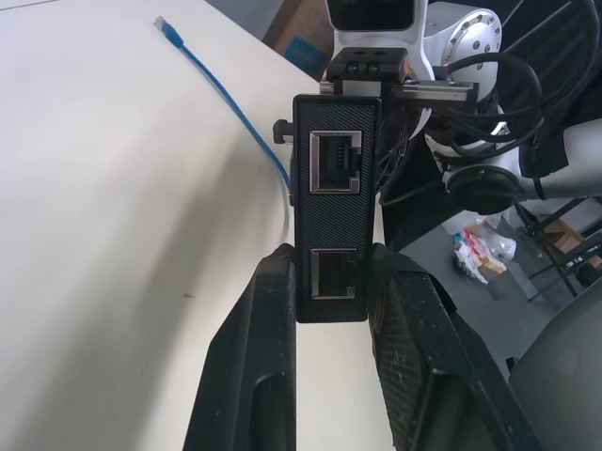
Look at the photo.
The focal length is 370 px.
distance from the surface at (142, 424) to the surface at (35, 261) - 9.3 cm.
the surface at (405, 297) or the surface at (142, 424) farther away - The surface at (142, 424).
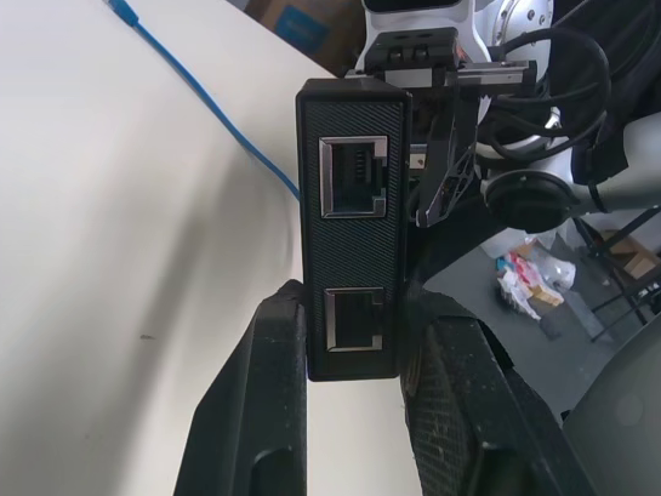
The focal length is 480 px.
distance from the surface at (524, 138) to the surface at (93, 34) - 32.5 cm.
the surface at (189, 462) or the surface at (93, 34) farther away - The surface at (93, 34).
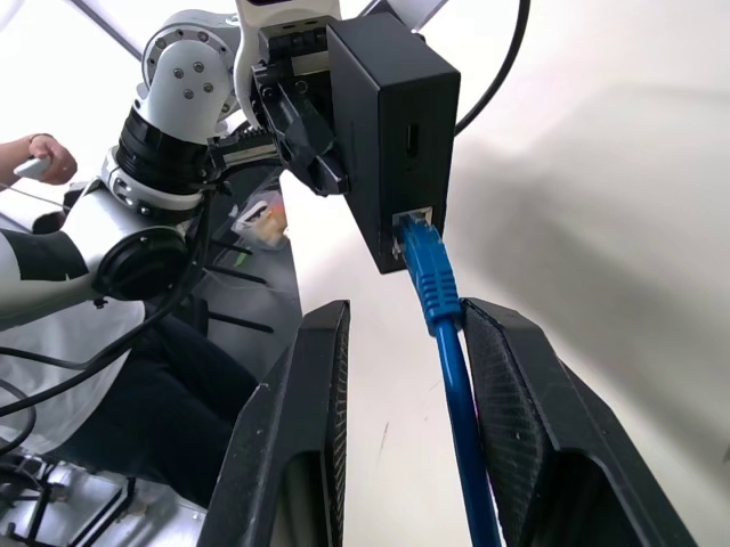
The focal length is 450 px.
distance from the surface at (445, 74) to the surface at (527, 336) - 6.3 cm.
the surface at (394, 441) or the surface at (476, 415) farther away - The surface at (394, 441).
